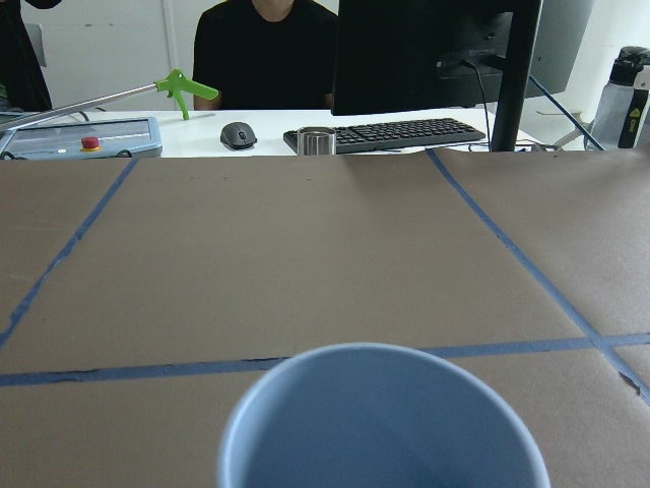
Quick one: depth of the spot at pixel x=516, y=287? Reply in plain English.
Along the camera's viewing axis, the spot at pixel x=516, y=287 is 37.6 cm out.
Work out how far the spot at pixel x=399, y=212 is from the spot at pixel x=461, y=317. Reply in plain English.
In the real scene, the spot at pixel x=399, y=212 and the spot at pixel x=461, y=317 are separated by 17.8 cm, point to point.
Tell me how far into the scene the spot at pixel x=461, y=317 sits, measured from the camera. Reply in plain English.
The spot at pixel x=461, y=317 is at a depth of 34.0 cm.
Compute the depth of the spot at pixel x=303, y=253 in camera coordinates. Reply in plain English.
The spot at pixel x=303, y=253 lies at roughly 41.7 cm from the camera.
Roughly how far is the spot at pixel x=84, y=118 from the spot at pixel x=445, y=175 in the actual scene? Reply in plain English.
The segment joining the spot at pixel x=84, y=118 and the spot at pixel x=445, y=175 has a length of 87.6 cm.
